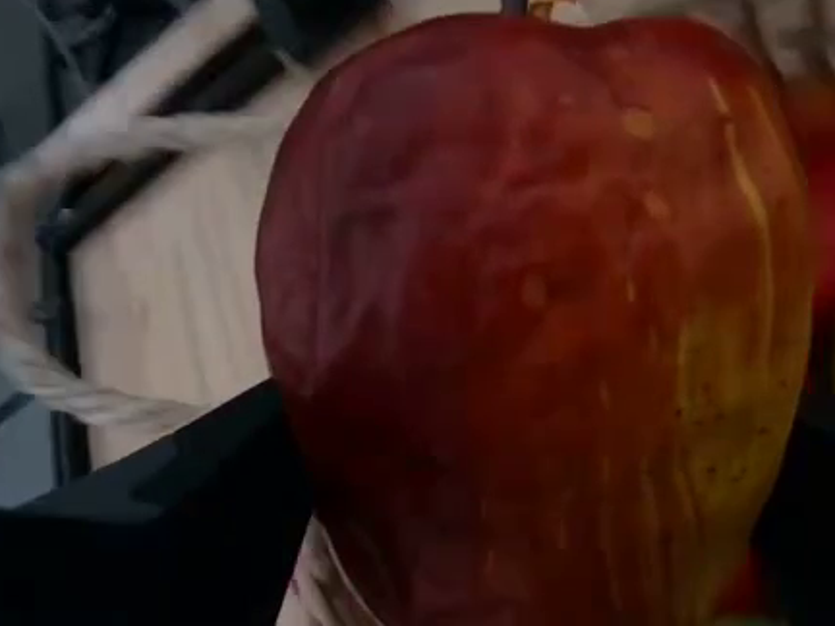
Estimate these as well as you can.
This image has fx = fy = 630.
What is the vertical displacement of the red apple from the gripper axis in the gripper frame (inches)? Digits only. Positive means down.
-1.2
